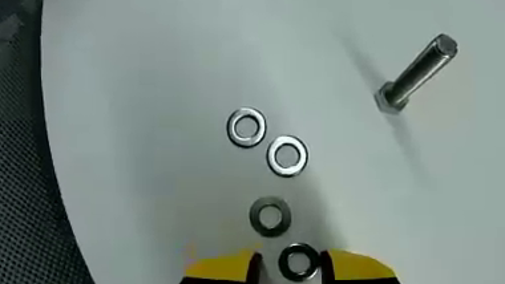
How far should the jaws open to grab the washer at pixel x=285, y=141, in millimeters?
19 millimeters.
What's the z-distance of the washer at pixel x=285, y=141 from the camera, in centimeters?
13.4 centimeters.
